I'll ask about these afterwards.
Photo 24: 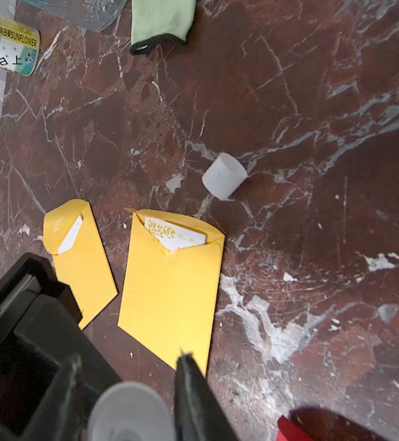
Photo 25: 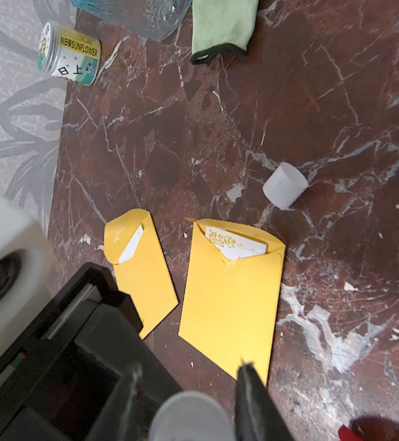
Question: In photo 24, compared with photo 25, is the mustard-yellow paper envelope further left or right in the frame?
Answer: left

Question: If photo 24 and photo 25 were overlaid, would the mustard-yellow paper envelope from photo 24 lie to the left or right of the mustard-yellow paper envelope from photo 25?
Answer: left

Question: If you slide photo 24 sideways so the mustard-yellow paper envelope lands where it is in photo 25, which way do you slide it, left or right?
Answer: right

